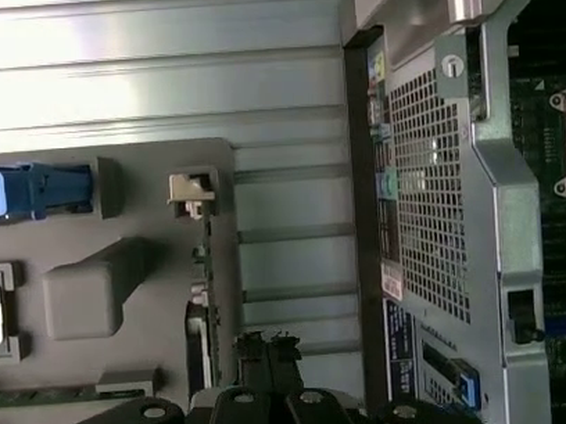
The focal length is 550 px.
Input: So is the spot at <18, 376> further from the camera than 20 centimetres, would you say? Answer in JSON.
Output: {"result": true}
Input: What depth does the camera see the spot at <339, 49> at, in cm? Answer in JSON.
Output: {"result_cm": 36.1}
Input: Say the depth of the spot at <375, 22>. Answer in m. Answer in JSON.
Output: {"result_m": 0.302}
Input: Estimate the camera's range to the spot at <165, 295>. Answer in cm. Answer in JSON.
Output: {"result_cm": 35.6}
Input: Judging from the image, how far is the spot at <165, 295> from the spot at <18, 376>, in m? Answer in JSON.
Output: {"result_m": 0.111}
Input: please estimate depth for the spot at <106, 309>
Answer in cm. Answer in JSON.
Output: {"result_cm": 21.5}
